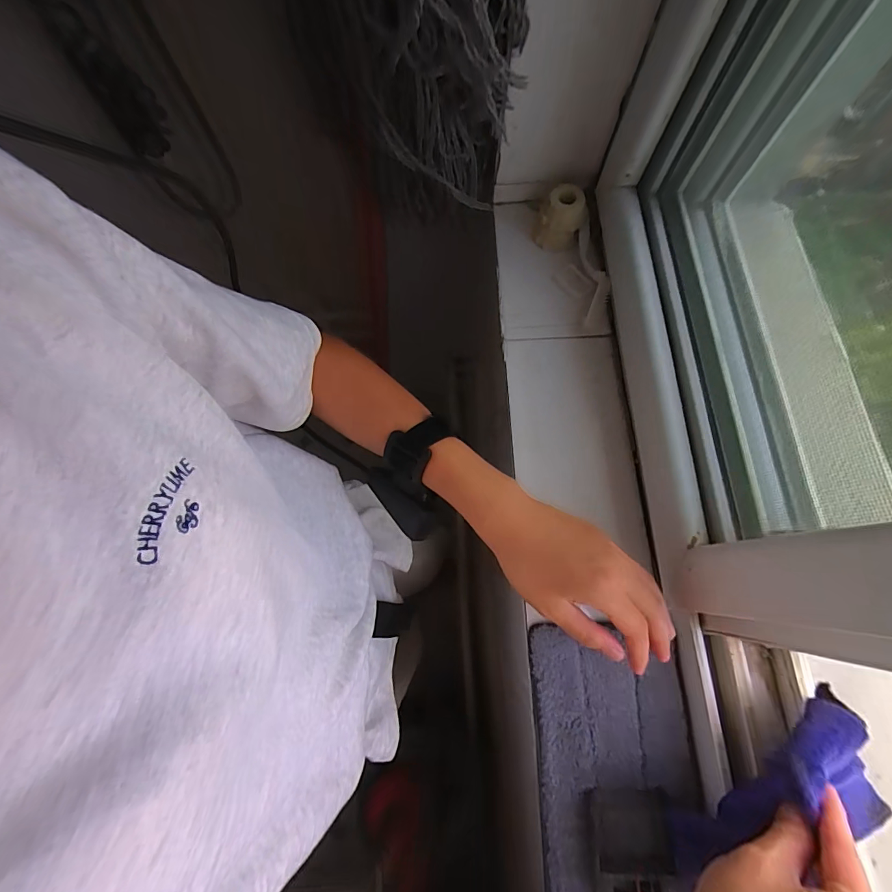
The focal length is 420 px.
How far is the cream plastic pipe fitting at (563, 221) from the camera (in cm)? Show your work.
Edge pixels: (560, 184), (560, 251)
Actual size ≈ 6.9 cm
Size in pixels = 251 - 184 = 67 px
Depth = focal length * actual size / size in pixels = 420 * 6.9 / 67 = 43.3 cm
